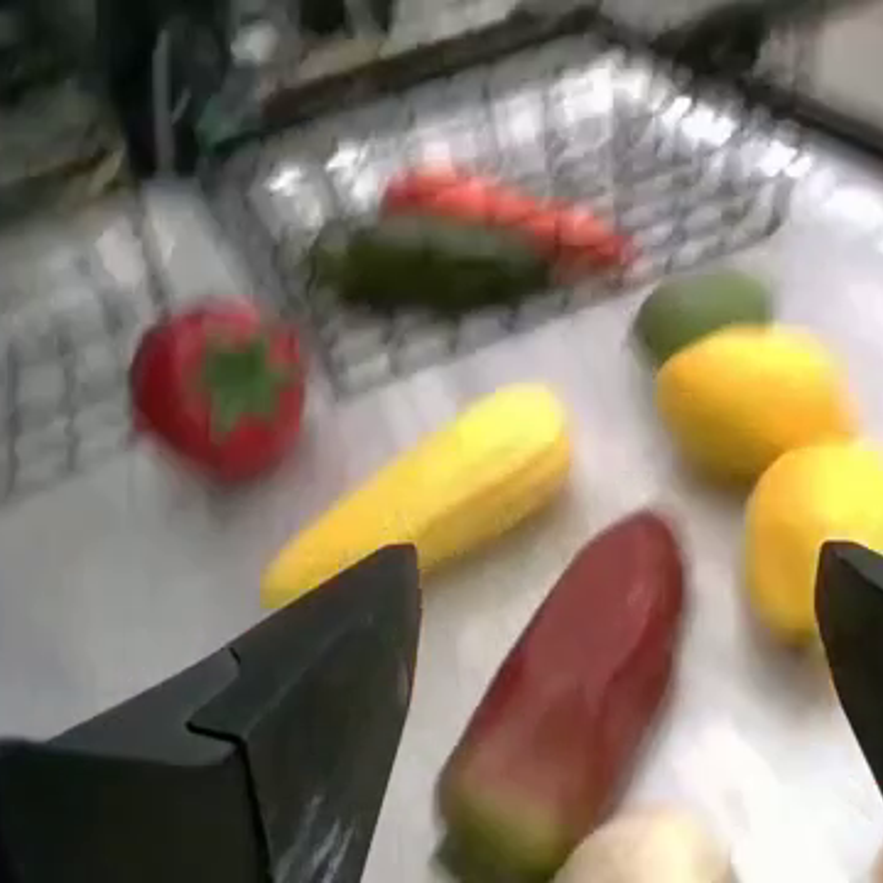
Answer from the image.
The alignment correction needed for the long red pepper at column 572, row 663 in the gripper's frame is 0.3 centimeters left and 7.5 centimeters down.
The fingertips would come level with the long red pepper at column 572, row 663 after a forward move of 8.7 centimeters.
